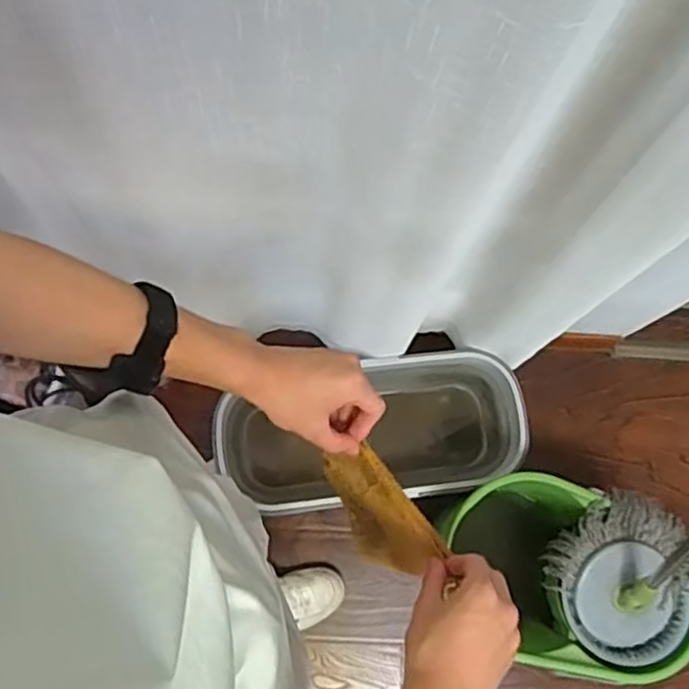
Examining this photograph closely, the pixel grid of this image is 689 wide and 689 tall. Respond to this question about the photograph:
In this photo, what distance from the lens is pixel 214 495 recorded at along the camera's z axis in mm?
520

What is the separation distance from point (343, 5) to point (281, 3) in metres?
0.046

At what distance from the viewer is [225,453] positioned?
4.115ft

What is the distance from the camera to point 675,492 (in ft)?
4.460

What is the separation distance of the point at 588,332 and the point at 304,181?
81.3 centimetres

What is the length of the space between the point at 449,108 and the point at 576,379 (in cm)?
105.8

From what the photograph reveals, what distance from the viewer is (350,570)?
131.4 centimetres

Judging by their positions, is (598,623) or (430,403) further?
(430,403)

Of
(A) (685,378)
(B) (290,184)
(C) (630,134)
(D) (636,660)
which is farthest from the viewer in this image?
(A) (685,378)

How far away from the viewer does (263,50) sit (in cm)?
53.1

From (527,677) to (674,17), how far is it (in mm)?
1164

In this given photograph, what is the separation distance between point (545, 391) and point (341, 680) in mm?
691

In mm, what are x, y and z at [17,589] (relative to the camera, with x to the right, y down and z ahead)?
(-125, 93, 262)

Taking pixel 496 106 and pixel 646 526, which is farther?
pixel 646 526

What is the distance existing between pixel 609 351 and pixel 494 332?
1.487ft

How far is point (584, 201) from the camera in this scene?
28.77 inches

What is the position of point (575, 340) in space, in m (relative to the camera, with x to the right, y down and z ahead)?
(0.468, -0.009, 1.390)

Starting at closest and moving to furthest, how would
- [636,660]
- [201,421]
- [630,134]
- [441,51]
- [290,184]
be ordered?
[441,51]
[630,134]
[290,184]
[636,660]
[201,421]

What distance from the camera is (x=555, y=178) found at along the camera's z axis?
0.733 metres

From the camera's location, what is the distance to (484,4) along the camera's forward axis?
15.18 inches

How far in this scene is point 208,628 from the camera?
35.0 cm

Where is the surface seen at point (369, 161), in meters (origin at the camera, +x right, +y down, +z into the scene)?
(0.026, -0.189, 0.708)

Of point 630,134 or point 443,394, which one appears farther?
point 443,394
